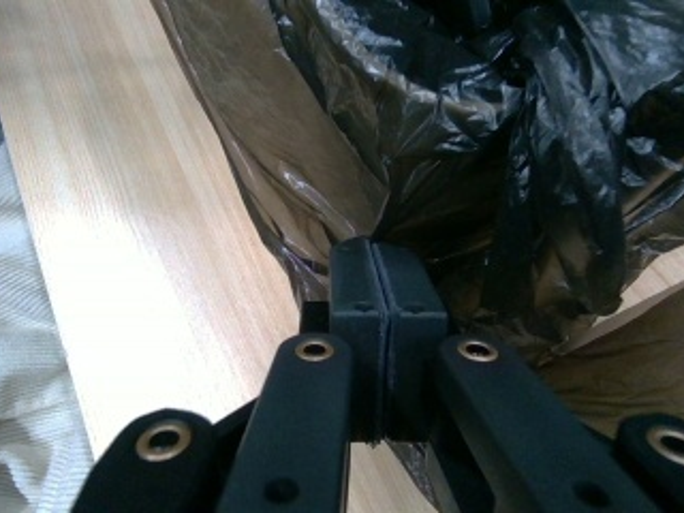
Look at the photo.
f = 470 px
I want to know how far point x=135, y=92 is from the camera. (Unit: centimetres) around 25.9cm
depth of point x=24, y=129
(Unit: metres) around 0.250m
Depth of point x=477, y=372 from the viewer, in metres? around 0.068m
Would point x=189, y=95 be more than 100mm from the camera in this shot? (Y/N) Y
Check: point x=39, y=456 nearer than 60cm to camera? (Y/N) Y
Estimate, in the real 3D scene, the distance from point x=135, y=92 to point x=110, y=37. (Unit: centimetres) around 5.0cm
